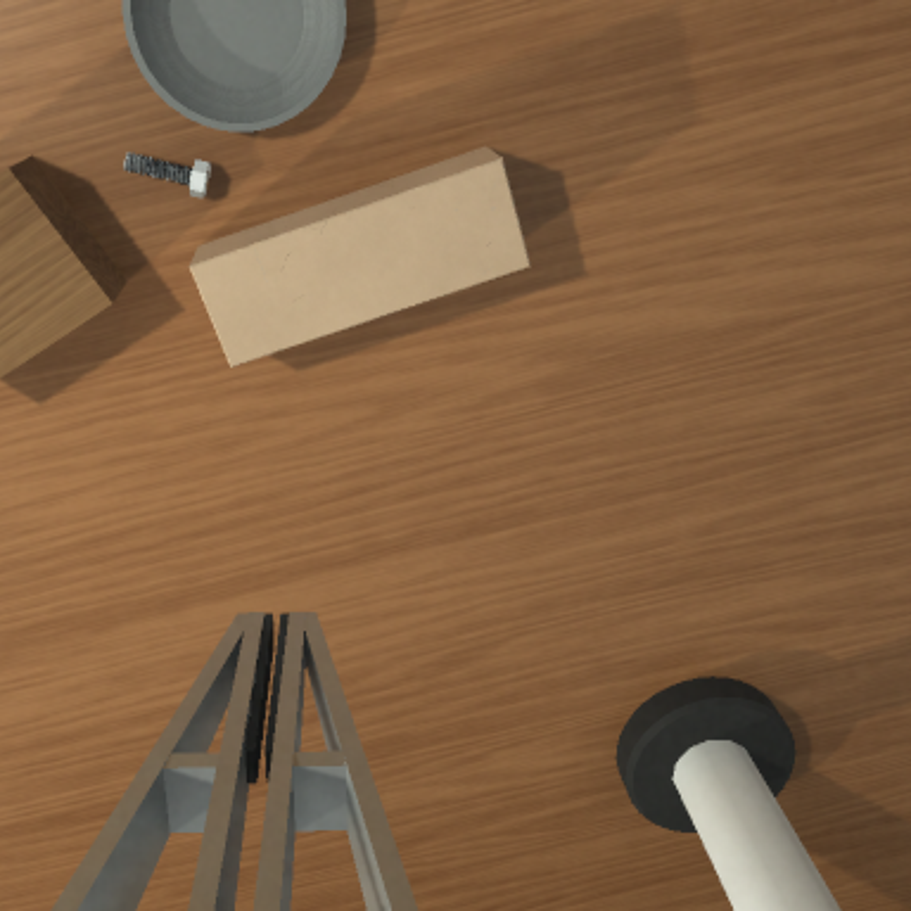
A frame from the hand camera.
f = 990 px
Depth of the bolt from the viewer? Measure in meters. 0.389
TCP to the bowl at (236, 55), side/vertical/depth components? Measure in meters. left: 0.034, up: 0.059, forward: 0.301
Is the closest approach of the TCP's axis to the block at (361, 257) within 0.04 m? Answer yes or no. Yes.
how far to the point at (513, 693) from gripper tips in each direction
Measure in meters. right: 0.091, down: 0.247, forward: 0.312
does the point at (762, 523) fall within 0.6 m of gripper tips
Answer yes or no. Yes.
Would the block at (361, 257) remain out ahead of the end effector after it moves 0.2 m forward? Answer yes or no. Yes.
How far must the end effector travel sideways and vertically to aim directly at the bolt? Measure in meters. left: 0.061, up: 0.017
